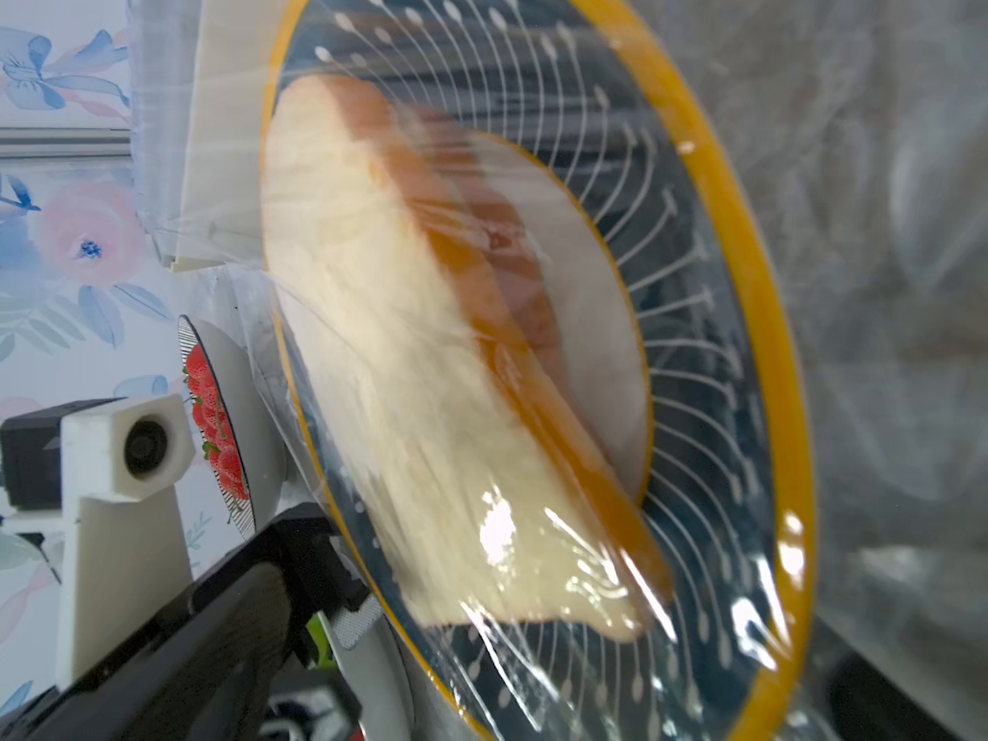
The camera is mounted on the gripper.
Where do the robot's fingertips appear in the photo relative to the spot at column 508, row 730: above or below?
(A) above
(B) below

A

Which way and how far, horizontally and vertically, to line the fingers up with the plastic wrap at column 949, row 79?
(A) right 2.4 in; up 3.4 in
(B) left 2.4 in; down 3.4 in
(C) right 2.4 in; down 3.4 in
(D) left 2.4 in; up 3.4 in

A

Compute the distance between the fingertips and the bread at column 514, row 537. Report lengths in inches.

0.8 in.

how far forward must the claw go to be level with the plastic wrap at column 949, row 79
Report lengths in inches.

0.4 in.

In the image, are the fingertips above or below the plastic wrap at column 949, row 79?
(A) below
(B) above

A

